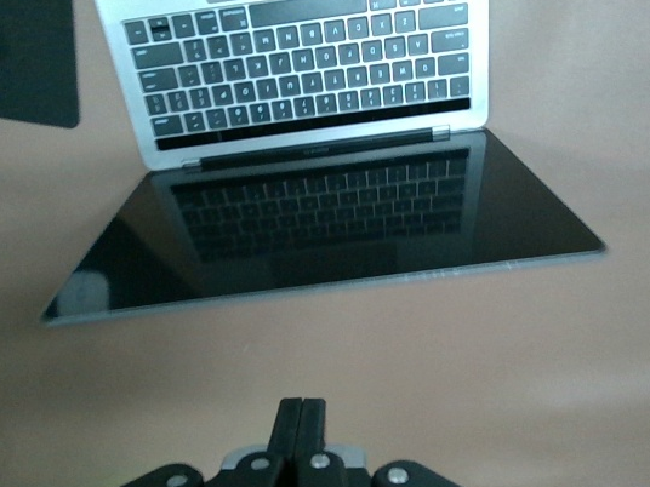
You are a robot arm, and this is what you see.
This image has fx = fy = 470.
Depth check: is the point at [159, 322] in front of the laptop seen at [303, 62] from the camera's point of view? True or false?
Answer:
false
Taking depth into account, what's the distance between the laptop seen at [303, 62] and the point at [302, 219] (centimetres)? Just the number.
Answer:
14.9
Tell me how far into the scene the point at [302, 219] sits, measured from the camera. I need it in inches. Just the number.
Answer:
12.3
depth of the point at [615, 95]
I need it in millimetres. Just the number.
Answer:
398
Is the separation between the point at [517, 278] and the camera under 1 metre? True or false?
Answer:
true
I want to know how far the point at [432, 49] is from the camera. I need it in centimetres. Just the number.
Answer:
37.9
